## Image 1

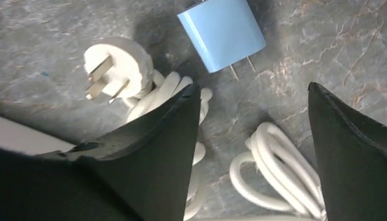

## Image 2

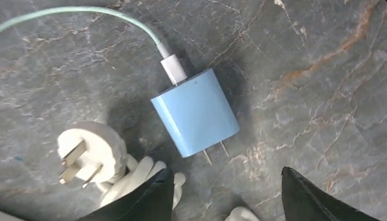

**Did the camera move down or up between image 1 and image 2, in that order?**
up

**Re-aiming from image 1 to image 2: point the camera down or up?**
up

